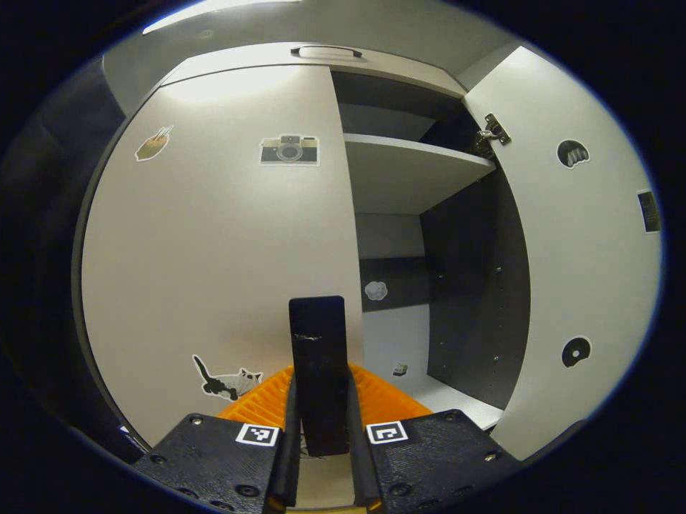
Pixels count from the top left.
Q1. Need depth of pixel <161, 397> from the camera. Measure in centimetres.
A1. 10.5

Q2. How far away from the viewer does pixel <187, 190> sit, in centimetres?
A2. 13.9

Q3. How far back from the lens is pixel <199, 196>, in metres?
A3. 0.140

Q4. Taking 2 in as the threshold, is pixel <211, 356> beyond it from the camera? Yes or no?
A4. yes

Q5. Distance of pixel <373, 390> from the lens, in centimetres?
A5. 10.1

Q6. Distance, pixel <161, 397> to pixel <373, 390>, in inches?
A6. 6.7

